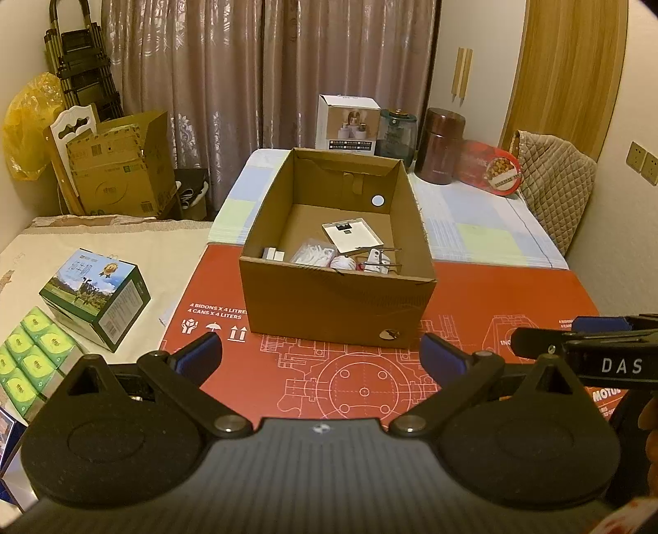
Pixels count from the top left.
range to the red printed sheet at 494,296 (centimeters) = 47.3
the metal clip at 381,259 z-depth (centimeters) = 49.8
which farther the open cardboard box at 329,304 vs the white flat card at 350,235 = white flat card
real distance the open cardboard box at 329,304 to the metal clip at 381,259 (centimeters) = 18.7
